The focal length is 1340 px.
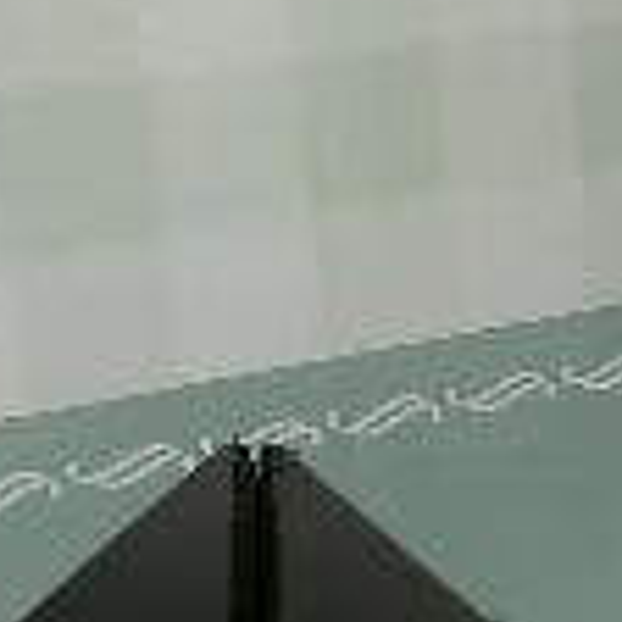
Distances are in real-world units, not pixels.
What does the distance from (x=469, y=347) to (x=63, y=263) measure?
0.113 m

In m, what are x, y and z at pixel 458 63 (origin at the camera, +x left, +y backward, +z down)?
(-0.039, -0.351, -0.065)

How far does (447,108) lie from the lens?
1.154 feet

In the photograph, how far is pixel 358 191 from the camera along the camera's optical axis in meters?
0.348

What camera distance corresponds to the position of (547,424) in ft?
1.237

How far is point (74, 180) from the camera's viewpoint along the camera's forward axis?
0.324 meters

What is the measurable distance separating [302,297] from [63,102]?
7.9 cm

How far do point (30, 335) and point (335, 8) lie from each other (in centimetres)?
11.3

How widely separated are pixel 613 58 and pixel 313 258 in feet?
0.328

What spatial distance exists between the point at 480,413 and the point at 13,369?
12.8 cm

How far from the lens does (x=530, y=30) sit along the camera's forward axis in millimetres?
355

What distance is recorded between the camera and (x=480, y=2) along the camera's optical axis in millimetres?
350

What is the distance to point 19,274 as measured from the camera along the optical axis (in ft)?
1.063

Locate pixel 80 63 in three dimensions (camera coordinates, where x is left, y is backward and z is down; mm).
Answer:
(56, -320, -60)

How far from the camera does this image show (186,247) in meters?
0.336

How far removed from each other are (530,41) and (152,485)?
0.504 feet

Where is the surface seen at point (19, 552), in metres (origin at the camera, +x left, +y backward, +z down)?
(0.073, -0.335, 0.061)

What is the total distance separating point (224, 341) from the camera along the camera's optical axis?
34.3 cm
